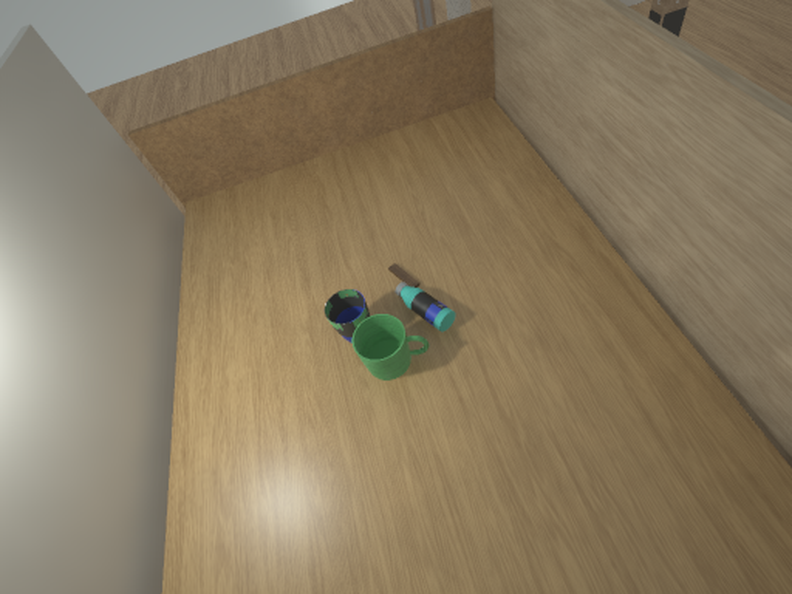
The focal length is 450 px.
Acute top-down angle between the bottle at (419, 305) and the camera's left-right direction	46 degrees
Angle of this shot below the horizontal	52 degrees
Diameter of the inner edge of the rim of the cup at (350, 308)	79 mm
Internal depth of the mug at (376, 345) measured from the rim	81 mm
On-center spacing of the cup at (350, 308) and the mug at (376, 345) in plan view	96 mm
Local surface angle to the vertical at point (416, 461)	90 degrees
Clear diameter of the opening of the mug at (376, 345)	93 mm
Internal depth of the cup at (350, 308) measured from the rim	93 mm
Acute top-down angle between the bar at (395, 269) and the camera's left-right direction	50 degrees
